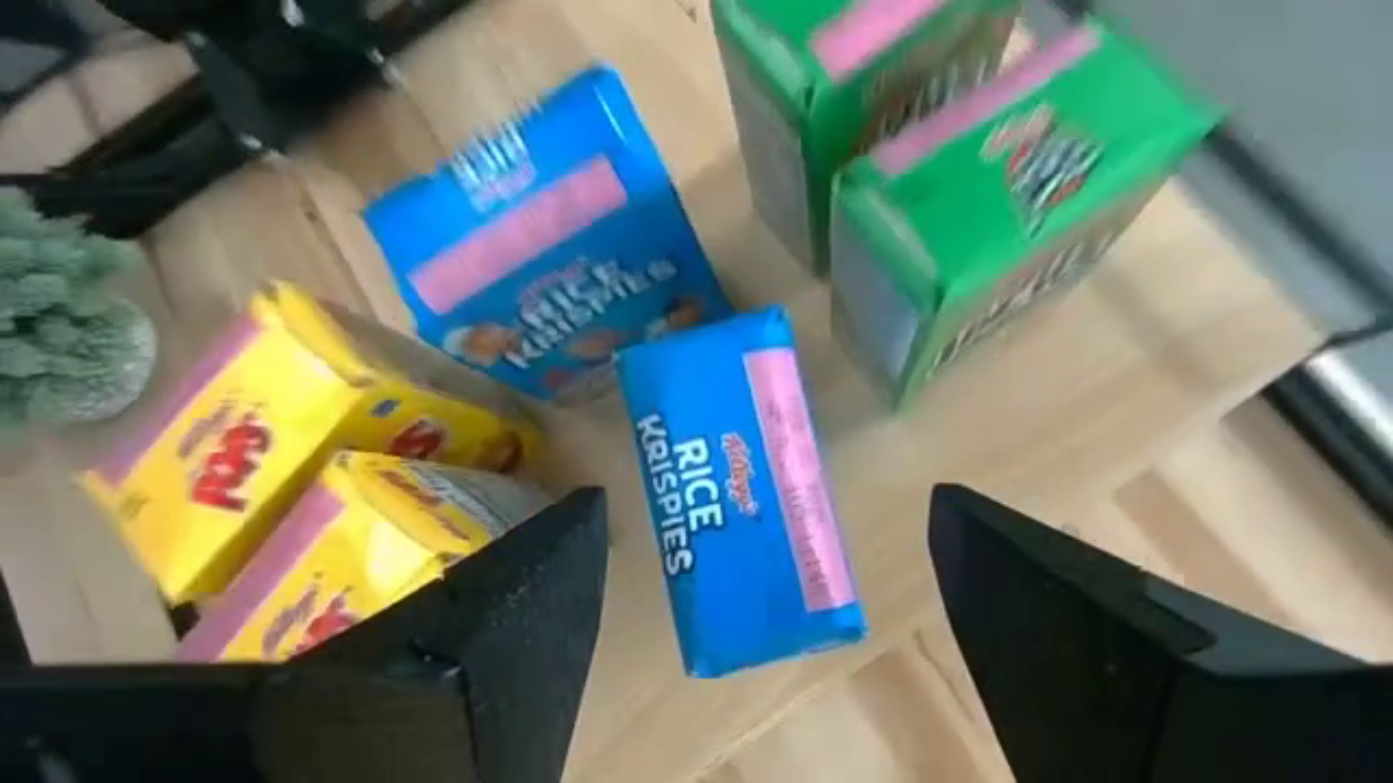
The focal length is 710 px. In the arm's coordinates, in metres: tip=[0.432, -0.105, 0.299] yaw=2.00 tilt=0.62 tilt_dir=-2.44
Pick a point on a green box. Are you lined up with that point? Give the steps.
Green box: at (843, 66)
Going straight down, the gripper lands at: (790, 522)
Offset right in the picture ≈ 0.014 m
Offset up in the picture ≈ 0.103 m
Picture right, in the arm's axes = (cos(yaw), sin(yaw)) = (cos(2.00), sin(2.00)) = (-0.416, 0.909)
Picture up, in the arm's axes = (-sin(yaw), cos(yaw)) = (-0.909, -0.416)
Move = offset right × picture right + offset up × picture up = 0.014 × (-0.416, 0.909) + 0.103 × (-0.909, -0.416) = (-0.099, -0.030) m
New position = tip + move = (0.432, -0.105) + (-0.099, -0.030) = (0.333, -0.135) m
Length of the move = √((-0.099)² + (-0.030)²) = 0.103 m
Lined up (within 0.02 m)? 0.103 ≥ 0.02, so no
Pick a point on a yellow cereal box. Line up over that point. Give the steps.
Yellow cereal box: at (312, 383)
Going straight down, the gripper lands at: (790, 522)
Offset right in the picture ≈ -0.112 m
Offset up in the picture ≈ 0.032 m
Picture right, in the arm's axes = (cos(yaw), sin(yaw)) = (cos(2.00), sin(2.00)) = (-0.416, 0.909)
Picture up, in the arm's axes = (-sin(yaw), cos(yaw)) = (-0.909, -0.416)
Move = offset right × picture right + offset up × picture up = -0.112 × (-0.416, 0.909) + 0.032 × (-0.909, -0.416) = (0.018, -0.115) m
New position = tip + move = (0.432, -0.105) + (0.018, -0.115) = (0.450, -0.220) m
Length of the move = √(0.018² + (-0.115)²) = 0.116 m
Already lined up (within 0.02 m)? 0.116 ≥ 0.02, so no
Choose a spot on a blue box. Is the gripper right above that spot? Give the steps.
Blue box: at (549, 264)
Going straight down, the gripper lands at: (790, 522)
Offset right in the picture ≈ -0.058 m
Offset up in the picture ≈ 0.062 m
Picture right, in the arm's axes = (cos(yaw), sin(yaw)) = (cos(2.00), sin(2.00)) = (-0.416, 0.909)
Picture up, in the arm's axes = (-sin(yaw), cos(yaw)) = (-0.909, -0.416)
Move = offset right × picture right + offset up × picture up = -0.058 × (-0.416, 0.909) + 0.062 × (-0.909, -0.416) = (-0.032, -0.079) m
New position = tip + move = (0.432, -0.105) + (-0.032, -0.079) = (0.400, -0.184) m
Length of the move = √((-0.032)² + (-0.079)²) = 0.085 m
Lined up (within 0.02 m)? 0.085 ≥ 0.02, so no
